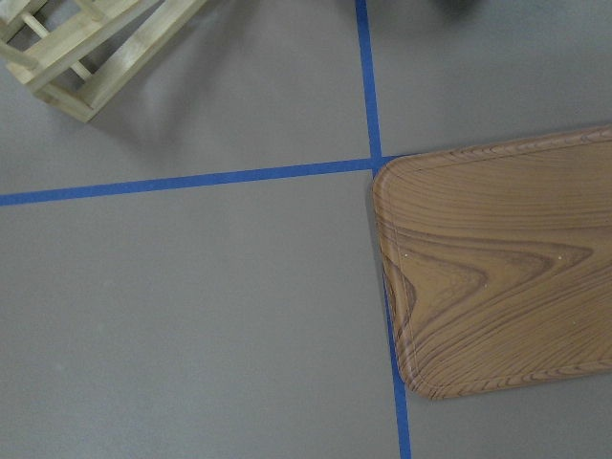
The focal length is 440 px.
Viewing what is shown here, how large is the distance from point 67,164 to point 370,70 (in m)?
0.276

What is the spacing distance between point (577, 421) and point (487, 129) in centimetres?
26.9

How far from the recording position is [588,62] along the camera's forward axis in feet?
1.272

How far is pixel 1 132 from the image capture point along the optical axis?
1.259ft

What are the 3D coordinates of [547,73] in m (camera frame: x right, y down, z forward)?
(0.211, -0.139, 0.388)

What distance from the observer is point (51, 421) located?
387 millimetres

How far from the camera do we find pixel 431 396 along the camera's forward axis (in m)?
0.376

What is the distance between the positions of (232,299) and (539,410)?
28.7 centimetres

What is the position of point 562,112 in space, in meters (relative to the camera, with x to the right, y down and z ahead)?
(0.224, -0.105, 0.387)

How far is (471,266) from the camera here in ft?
1.224

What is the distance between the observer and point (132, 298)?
38.7cm

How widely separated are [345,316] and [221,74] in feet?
0.779

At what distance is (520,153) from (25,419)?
1.588 feet

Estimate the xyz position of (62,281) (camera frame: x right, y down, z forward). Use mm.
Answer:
(-212, 43, 386)

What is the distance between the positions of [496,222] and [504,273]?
0.043 m

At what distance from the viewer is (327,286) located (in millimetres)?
388

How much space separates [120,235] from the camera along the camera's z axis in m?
0.386

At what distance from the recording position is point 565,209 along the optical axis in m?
0.373
